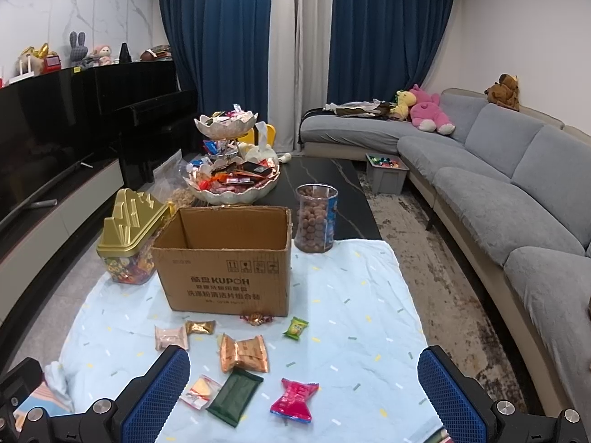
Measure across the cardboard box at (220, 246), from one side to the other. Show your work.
Actual size ≈ 20.7 cm
Opposite edges: (219, 313), (222, 206)
Apparent size = sqrt((222 - 219)^2 + (313 - 206)^2) = 107 px
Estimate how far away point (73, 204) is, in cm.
113.5
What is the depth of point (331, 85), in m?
2.371
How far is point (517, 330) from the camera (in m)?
0.731
